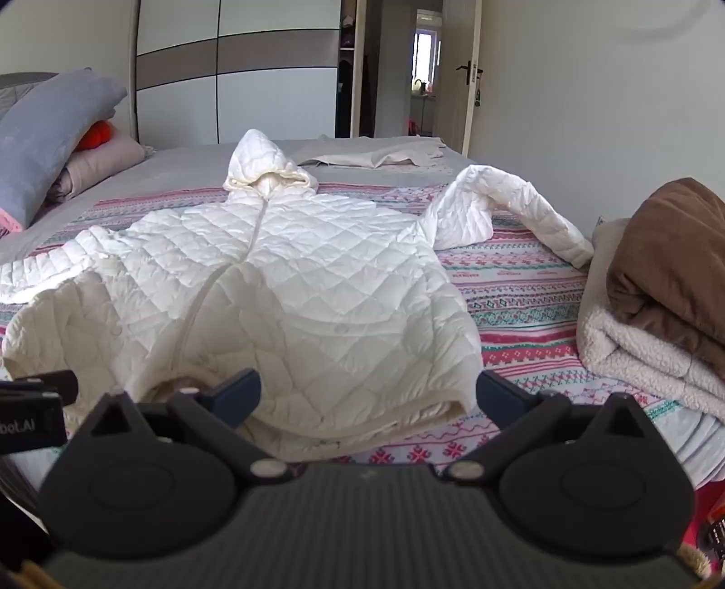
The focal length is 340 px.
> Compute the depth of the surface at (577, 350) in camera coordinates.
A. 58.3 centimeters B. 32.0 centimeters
B
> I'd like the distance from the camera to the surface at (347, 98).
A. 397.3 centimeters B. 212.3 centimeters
B
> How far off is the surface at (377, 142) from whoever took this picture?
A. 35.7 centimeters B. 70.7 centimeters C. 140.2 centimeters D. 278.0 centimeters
C
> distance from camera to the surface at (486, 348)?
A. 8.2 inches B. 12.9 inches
B
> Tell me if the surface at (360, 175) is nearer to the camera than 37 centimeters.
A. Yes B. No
B
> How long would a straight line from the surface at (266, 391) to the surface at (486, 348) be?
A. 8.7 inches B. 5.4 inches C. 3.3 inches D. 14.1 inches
A
